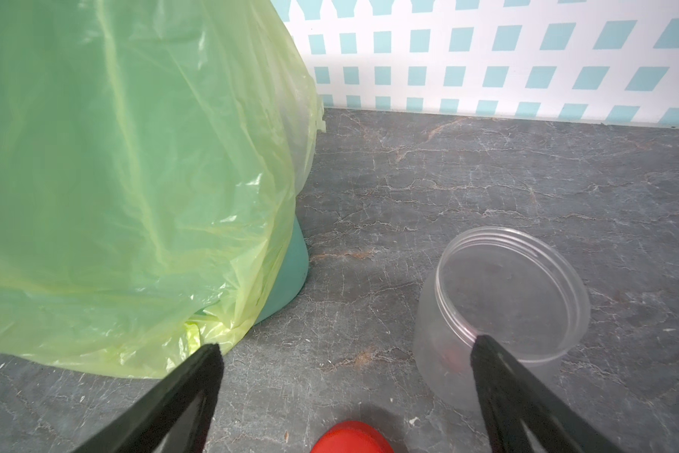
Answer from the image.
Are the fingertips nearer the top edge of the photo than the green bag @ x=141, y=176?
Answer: no
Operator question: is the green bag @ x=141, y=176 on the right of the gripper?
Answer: no
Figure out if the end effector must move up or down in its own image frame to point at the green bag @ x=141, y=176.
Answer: up
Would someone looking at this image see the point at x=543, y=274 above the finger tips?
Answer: yes
